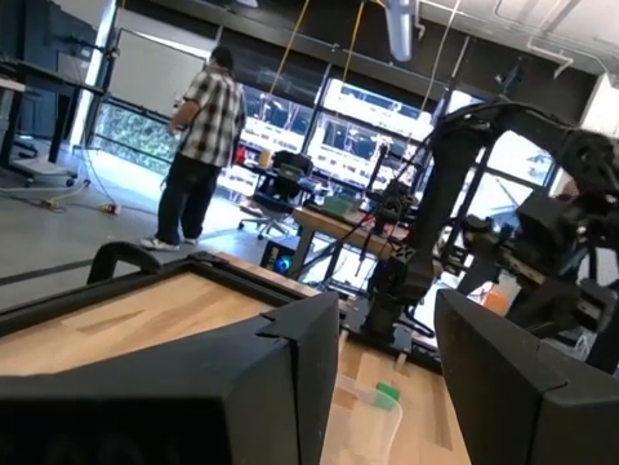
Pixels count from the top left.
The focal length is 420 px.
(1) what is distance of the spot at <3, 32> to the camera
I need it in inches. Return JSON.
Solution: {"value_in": 147.8}
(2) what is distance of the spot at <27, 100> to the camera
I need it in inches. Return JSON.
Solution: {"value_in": 150.9}
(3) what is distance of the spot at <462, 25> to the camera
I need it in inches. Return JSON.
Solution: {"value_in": 169.0}
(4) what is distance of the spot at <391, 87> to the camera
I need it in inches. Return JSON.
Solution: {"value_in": 177.0}
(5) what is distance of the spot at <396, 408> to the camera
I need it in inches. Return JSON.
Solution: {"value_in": 21.5}
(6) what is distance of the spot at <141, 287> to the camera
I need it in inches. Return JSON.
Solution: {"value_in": 25.9}
